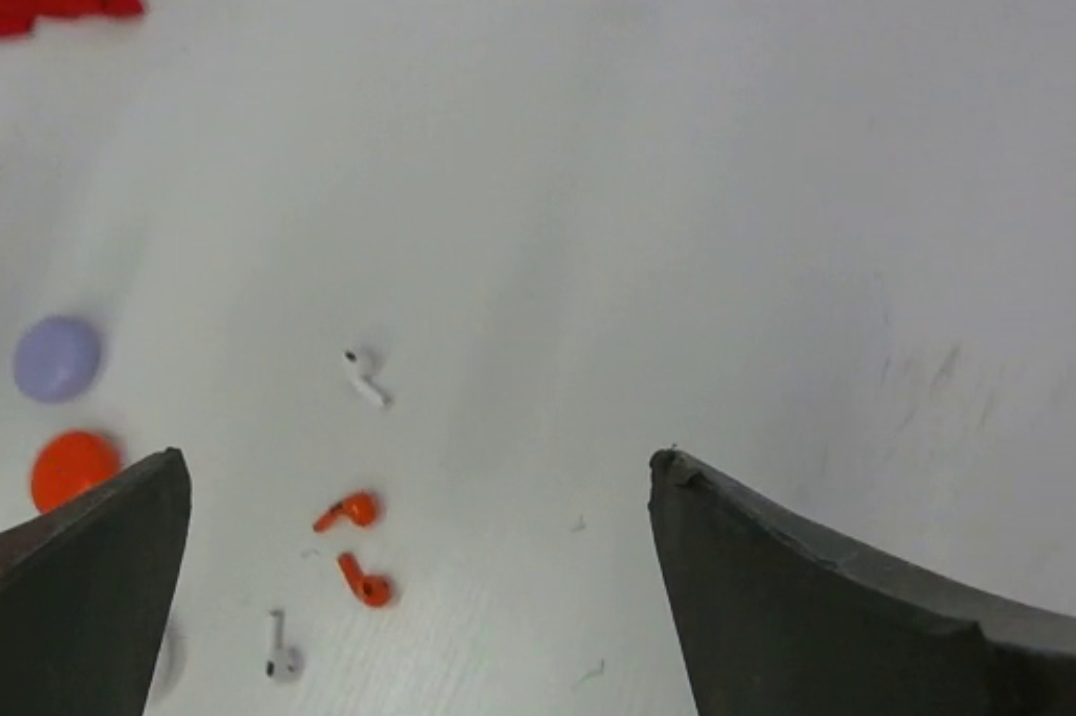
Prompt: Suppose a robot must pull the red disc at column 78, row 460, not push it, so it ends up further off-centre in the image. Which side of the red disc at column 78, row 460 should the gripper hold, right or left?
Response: left

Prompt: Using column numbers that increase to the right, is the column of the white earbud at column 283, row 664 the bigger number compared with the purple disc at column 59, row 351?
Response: yes

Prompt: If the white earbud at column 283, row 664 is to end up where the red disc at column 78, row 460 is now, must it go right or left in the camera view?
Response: left

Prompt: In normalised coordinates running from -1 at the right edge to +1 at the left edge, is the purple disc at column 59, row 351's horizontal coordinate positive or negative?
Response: positive

